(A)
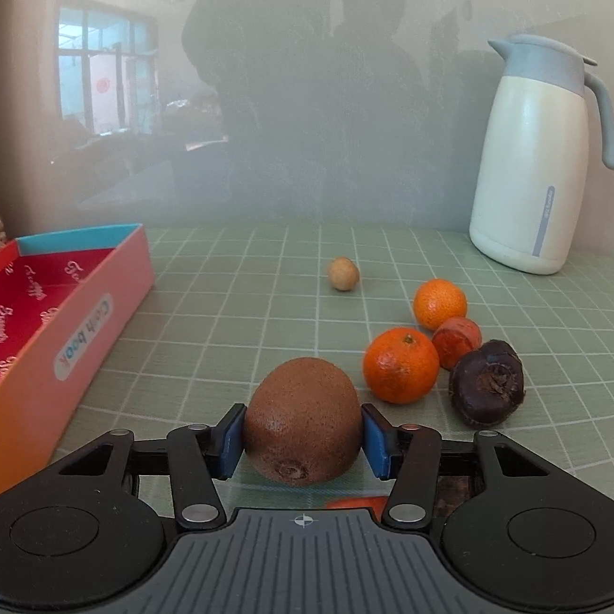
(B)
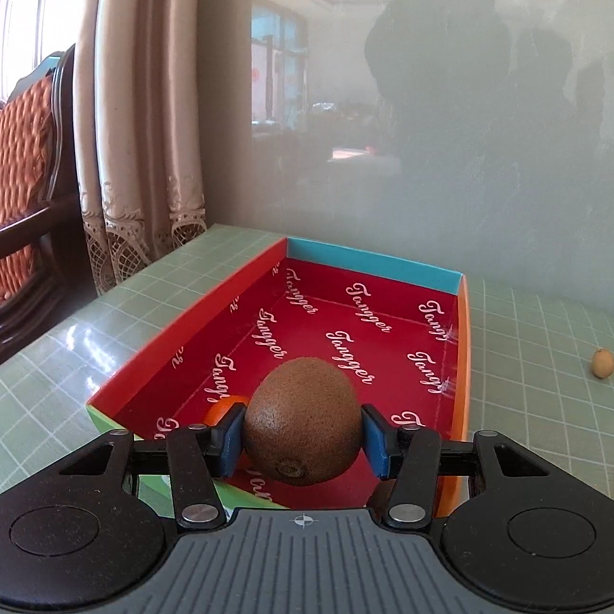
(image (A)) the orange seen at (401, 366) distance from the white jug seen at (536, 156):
275 millimetres
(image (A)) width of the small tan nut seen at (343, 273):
27 millimetres
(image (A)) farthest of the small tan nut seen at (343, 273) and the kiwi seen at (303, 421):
The small tan nut
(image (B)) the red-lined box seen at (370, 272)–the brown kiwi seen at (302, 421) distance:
213 millimetres
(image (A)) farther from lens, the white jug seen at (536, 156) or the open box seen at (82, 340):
The white jug
